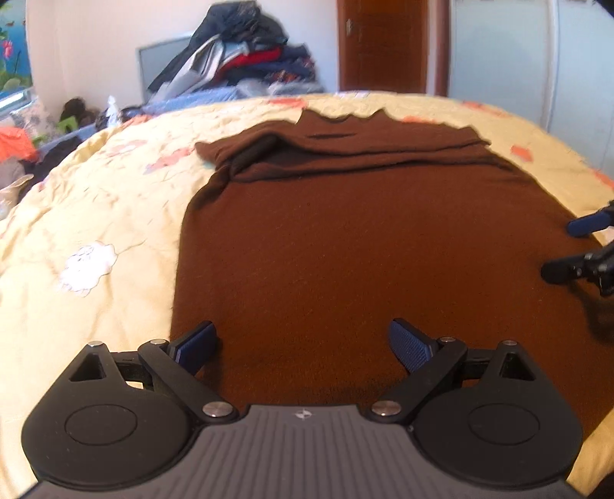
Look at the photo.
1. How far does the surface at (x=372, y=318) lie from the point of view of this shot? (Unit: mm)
149 mm.
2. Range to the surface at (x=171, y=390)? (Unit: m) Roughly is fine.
0.07 m.
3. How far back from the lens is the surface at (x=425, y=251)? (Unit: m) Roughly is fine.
0.18 m.
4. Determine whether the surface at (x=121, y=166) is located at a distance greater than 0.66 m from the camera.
No.
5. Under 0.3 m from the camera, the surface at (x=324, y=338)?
Yes.
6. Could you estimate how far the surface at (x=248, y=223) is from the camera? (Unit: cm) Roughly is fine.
22 cm.
